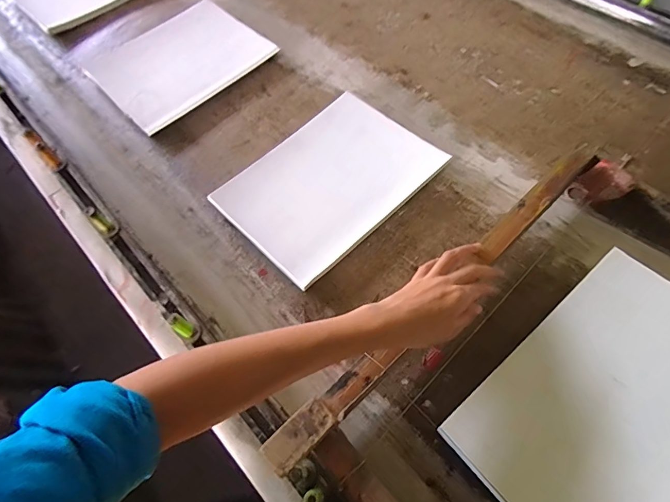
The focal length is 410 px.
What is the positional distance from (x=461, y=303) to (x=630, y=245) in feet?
0.918

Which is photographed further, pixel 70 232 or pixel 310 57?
pixel 310 57

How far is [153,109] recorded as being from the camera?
0.661 metres

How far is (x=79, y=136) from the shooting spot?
0.678 metres

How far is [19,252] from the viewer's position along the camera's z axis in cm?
181.6

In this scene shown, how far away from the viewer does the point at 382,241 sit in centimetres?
53.1

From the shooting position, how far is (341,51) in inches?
28.21

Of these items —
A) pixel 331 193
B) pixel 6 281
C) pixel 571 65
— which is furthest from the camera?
pixel 6 281

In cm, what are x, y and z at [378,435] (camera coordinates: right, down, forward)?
(4.6, 18.9, 42.9)

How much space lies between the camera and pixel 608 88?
621mm

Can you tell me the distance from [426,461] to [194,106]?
1.950ft

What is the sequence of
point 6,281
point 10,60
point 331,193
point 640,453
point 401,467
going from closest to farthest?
point 640,453
point 401,467
point 331,193
point 10,60
point 6,281

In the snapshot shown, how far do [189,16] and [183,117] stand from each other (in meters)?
0.263

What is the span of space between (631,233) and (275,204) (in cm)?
46.3

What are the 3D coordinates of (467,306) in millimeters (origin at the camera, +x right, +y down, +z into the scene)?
(128, 53, 395)

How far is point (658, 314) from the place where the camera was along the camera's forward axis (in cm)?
38.9

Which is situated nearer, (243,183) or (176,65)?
(243,183)

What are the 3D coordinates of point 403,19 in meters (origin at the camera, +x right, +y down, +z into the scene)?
(0.127, -0.430, 0.745)

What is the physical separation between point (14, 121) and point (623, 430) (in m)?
0.939

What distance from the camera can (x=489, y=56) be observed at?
67.5 centimetres

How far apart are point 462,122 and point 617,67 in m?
0.282

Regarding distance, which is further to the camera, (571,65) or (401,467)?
(571,65)

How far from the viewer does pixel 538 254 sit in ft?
1.647
